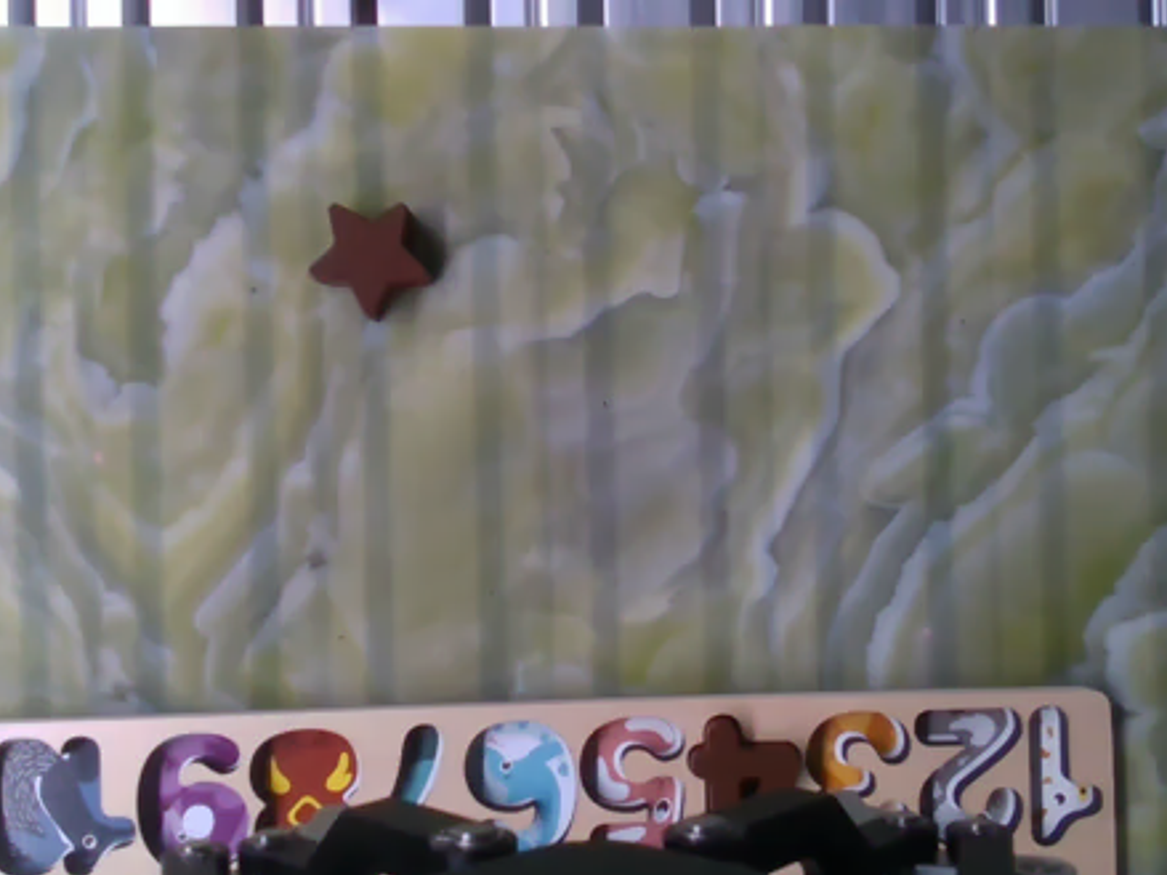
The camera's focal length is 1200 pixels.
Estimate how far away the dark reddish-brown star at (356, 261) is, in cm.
40.8
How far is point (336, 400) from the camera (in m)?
0.422
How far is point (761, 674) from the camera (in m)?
0.425
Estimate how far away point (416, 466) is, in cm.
42.3
